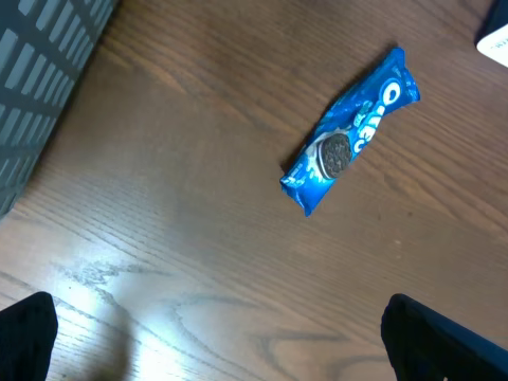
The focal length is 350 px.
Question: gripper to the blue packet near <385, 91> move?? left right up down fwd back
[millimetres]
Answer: right by 167 mm / up by 12 mm / forward by 278 mm

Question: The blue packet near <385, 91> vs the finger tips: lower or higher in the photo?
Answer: higher

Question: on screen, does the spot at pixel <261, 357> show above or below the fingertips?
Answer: below

